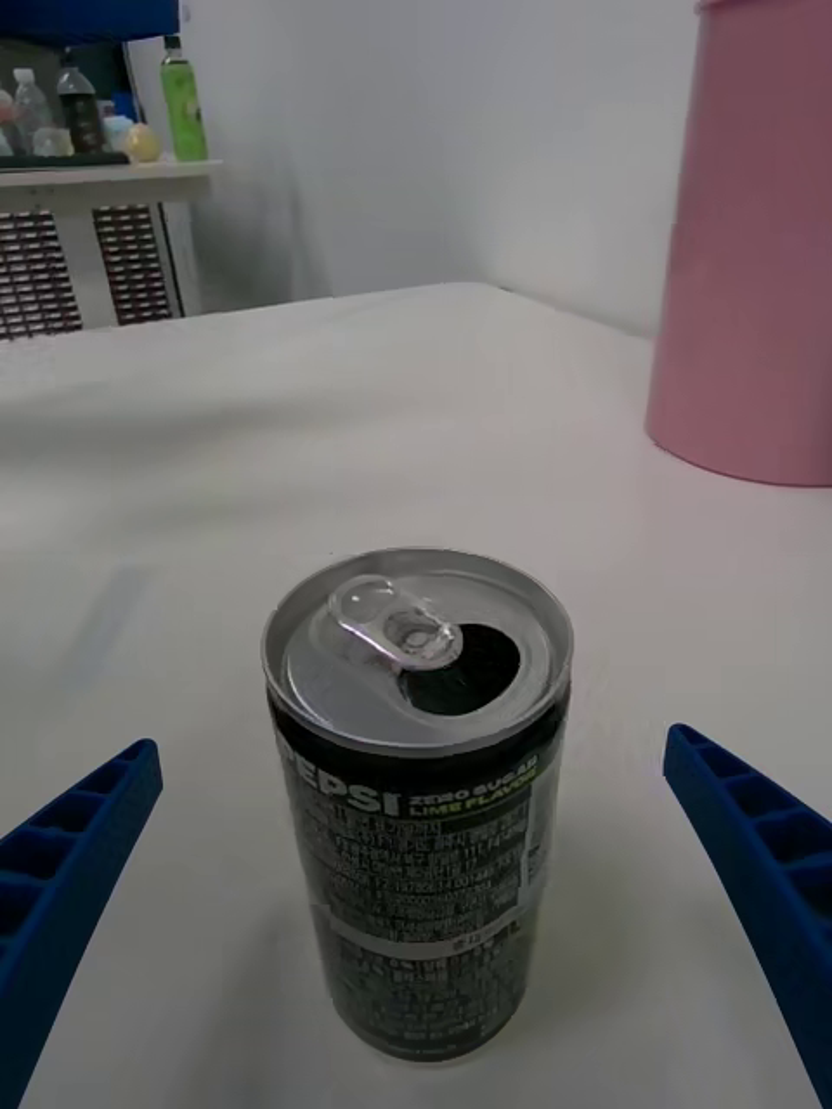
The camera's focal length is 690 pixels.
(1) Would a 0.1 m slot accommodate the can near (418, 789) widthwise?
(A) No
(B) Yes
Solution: B
